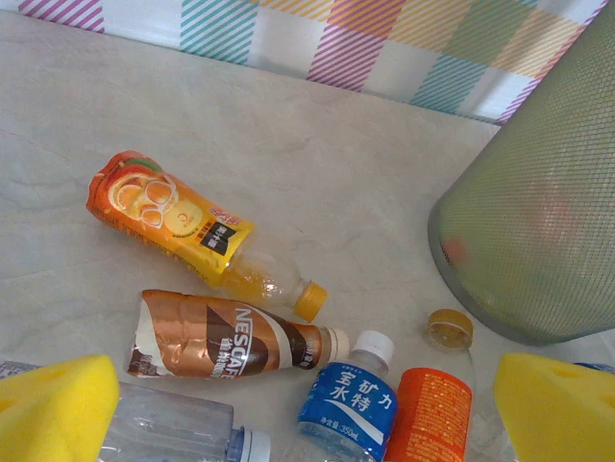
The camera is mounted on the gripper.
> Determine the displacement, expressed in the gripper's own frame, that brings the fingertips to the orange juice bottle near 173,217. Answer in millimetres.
Left 98 mm, down 43 mm, forward 196 mm.
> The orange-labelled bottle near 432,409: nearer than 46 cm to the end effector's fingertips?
Yep.
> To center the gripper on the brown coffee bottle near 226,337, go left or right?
Left.
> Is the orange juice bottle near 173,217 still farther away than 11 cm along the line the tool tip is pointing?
Yep.
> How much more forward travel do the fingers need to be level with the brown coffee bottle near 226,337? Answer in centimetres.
~12.6 cm.
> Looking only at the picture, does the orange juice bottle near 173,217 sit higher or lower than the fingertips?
Higher.
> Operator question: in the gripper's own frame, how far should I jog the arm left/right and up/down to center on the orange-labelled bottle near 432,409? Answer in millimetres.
Right 93 mm, down 159 mm.
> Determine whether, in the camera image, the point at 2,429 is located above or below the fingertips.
Below.
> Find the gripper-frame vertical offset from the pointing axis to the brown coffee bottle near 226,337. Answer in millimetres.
Down 100 mm.
